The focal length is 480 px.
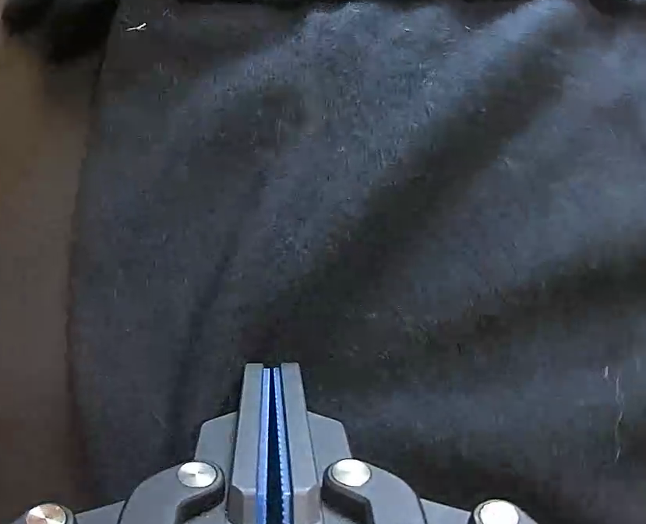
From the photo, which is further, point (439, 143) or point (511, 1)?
point (511, 1)

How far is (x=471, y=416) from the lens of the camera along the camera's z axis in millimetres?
126

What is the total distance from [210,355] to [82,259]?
0.184 ft

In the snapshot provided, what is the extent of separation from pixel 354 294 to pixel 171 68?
0.122 metres

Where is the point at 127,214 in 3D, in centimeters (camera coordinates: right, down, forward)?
(-6.4, -1.6, 14.8)

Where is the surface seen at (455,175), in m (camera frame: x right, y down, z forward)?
(0.046, -0.030, 0.159)

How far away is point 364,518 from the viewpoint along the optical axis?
0.073 meters

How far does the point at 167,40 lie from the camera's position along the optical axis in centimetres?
18.3

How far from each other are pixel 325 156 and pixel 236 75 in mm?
53

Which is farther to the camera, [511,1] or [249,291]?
[511,1]

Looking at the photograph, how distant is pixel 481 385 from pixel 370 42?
144mm

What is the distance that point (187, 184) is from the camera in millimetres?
151

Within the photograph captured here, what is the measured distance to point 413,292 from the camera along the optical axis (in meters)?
0.145

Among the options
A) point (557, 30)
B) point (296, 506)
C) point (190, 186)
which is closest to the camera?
point (296, 506)

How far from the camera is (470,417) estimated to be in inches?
4.95

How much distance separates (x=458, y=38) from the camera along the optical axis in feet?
0.623

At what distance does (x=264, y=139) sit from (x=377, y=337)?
0.255 ft

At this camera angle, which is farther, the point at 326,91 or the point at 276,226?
the point at 326,91

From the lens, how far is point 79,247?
0.142m

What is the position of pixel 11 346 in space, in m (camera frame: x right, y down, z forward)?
(-0.096, 0.027, 0.124)

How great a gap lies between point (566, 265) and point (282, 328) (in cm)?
9.5

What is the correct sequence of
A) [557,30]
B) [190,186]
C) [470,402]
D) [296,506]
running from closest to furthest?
[296,506] < [470,402] < [190,186] < [557,30]

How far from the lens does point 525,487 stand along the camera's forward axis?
0.117 meters
